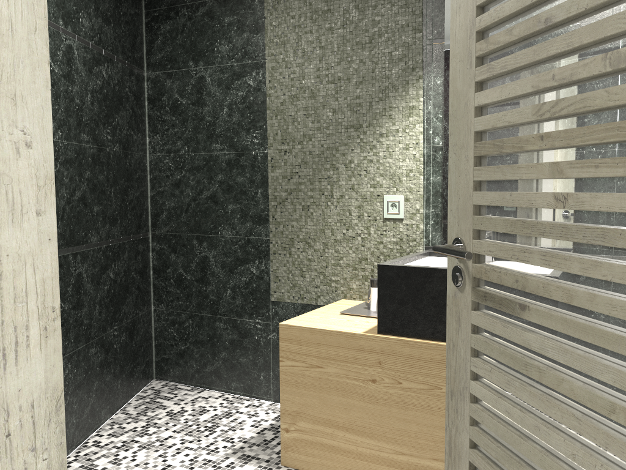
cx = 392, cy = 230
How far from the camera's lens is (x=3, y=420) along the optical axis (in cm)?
68

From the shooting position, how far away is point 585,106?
1.06 metres

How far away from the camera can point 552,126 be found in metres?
1.18

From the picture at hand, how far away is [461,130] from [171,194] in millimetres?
2818

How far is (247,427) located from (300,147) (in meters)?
1.69

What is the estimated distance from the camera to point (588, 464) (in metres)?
1.08

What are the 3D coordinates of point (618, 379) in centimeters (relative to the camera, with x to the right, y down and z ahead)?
(42, 28, 100)

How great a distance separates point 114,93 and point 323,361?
214 centimetres

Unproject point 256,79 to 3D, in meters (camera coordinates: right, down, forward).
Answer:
(-0.86, -0.95, 3.37)

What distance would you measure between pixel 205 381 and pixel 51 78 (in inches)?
84.0

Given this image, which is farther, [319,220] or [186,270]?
[186,270]

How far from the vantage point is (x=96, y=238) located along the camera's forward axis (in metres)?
3.07

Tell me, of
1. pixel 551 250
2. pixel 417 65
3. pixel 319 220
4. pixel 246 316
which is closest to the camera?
pixel 551 250

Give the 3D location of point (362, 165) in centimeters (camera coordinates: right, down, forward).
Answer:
(-18, -38, 311)

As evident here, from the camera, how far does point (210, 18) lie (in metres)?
3.48

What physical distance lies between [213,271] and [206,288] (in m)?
0.14

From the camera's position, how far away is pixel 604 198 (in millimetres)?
1019

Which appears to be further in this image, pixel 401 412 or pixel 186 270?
pixel 186 270

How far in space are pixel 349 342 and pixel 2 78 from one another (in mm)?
1963

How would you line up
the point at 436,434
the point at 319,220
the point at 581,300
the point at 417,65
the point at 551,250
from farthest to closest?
the point at 319,220
the point at 417,65
the point at 436,434
the point at 551,250
the point at 581,300

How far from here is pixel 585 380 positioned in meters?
1.11

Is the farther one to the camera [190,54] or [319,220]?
[190,54]

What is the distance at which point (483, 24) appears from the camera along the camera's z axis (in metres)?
1.39
